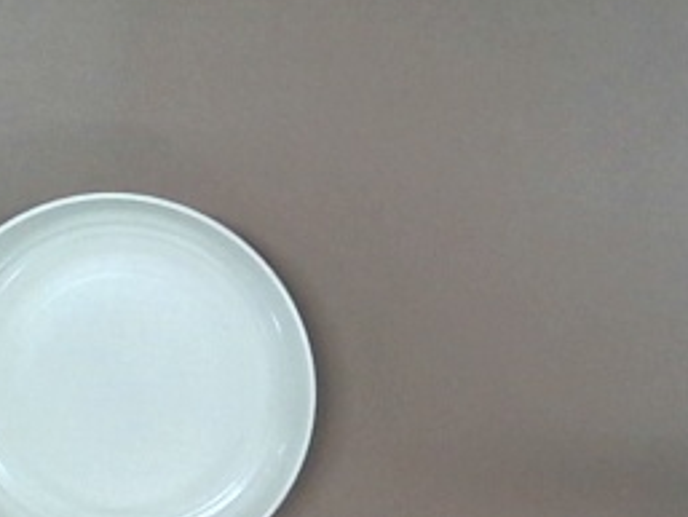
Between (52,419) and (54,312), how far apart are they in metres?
0.056

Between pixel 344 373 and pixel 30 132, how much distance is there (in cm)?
20.0

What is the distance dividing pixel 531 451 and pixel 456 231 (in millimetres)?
123

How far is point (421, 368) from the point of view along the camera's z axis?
54.1cm

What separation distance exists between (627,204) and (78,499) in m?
0.322

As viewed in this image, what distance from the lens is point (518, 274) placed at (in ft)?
1.772

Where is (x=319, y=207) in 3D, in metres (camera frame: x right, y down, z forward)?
(-0.013, -0.025, 0.533)

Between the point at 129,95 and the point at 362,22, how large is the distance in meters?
0.120

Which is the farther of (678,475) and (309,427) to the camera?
(678,475)

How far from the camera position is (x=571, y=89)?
536 millimetres

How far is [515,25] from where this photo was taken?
0.533 metres

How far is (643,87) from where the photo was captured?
538 mm

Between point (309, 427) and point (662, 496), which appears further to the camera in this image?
point (662, 496)

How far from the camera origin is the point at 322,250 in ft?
1.753

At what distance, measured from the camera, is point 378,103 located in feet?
1.743

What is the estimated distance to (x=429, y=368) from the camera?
541mm

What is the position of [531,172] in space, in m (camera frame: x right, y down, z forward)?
(0.094, -0.042, 0.538)

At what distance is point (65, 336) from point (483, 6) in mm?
265

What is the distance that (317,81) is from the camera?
529 mm

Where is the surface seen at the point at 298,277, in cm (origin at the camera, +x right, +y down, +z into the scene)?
(-2.4, 1.0, 53.4)
